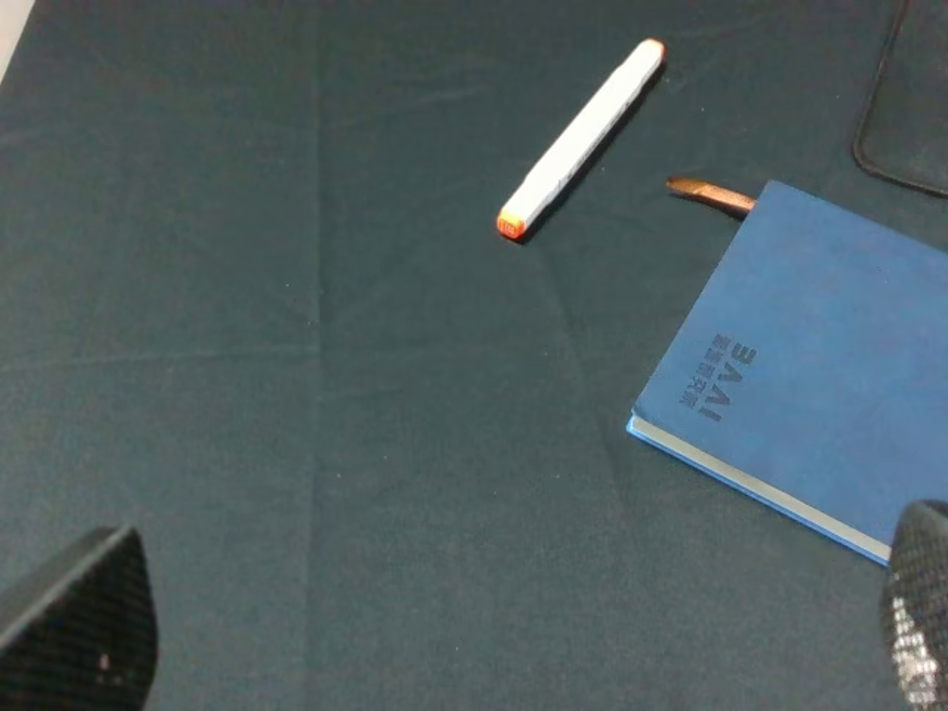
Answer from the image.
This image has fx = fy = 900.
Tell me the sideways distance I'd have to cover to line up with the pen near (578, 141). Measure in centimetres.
4.9 centimetres to the right
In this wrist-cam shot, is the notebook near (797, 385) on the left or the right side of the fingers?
right
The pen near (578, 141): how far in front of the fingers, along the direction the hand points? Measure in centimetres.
36.9 centimetres
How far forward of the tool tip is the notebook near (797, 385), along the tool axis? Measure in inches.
9.6 inches
